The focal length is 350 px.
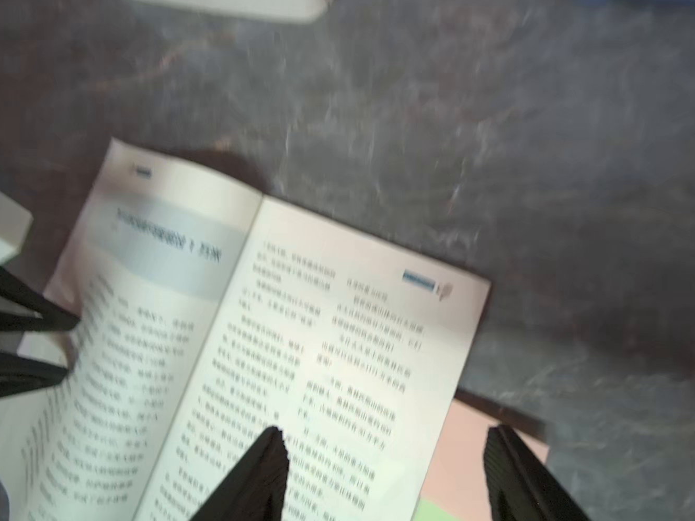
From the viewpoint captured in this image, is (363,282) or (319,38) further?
(319,38)

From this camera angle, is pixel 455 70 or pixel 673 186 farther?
pixel 455 70

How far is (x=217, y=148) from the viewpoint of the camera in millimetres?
304

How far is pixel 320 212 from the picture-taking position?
260mm

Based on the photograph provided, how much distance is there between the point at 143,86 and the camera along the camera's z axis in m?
0.345

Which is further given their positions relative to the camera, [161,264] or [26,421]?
[26,421]

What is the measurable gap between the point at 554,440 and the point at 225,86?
0.344m

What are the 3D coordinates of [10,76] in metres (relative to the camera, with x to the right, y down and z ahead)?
(-0.363, -0.187, 0.414)

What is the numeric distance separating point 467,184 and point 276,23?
0.707ft

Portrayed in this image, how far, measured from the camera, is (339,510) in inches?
8.64

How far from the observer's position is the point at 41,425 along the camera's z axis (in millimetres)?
295

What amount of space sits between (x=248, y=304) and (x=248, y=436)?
0.082 m

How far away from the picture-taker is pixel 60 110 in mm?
377

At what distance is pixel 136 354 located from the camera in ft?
0.816

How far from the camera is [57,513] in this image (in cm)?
24.2

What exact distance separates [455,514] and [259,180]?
0.249 metres

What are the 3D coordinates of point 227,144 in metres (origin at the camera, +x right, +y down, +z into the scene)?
(-0.098, -0.090, 0.301)
